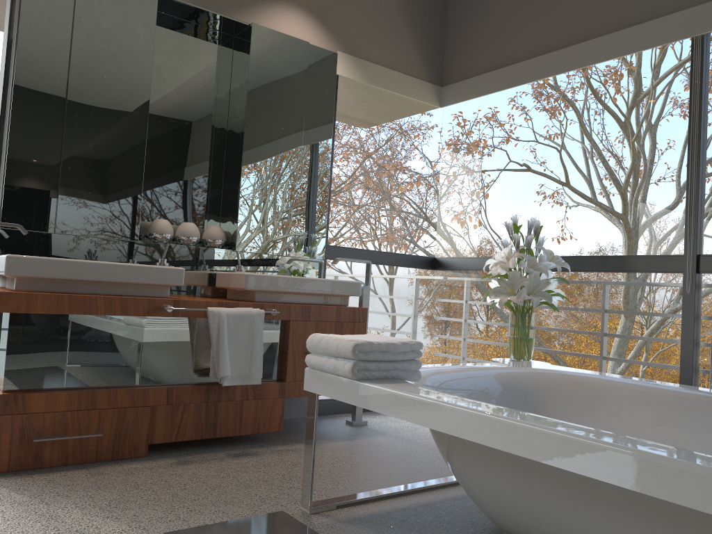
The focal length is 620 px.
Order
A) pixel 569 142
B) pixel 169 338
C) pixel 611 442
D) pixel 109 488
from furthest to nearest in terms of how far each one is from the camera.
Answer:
pixel 569 142, pixel 169 338, pixel 109 488, pixel 611 442

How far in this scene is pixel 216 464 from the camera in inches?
106

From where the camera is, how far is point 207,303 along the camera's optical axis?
2922mm

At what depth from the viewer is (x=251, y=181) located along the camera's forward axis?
3.56 metres

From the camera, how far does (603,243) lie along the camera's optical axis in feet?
17.3

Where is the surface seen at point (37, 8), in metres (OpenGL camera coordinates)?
(-1.50, 1.19, -2.91)

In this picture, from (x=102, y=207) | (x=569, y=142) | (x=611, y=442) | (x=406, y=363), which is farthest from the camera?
(x=569, y=142)

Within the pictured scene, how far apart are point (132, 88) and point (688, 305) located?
2.99m

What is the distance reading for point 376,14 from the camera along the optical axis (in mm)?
4167

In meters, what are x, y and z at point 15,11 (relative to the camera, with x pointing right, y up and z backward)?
(-1.61, 1.18, -2.91)

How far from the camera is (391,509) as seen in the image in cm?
228

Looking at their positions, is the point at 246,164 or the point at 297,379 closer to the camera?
the point at 297,379

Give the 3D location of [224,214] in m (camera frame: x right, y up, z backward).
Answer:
(-0.78, 0.28, -3.66)

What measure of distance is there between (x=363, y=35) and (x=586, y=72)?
9.94m

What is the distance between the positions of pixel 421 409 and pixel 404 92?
3005mm

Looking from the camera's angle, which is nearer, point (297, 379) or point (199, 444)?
point (199, 444)

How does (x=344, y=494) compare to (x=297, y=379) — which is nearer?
(x=344, y=494)

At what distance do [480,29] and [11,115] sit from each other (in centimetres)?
299

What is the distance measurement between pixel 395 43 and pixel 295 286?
2.00 m

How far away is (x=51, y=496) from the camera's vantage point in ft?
7.20

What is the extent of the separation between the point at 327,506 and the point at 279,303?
4.13 feet

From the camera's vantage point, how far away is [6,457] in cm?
242

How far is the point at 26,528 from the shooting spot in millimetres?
1901
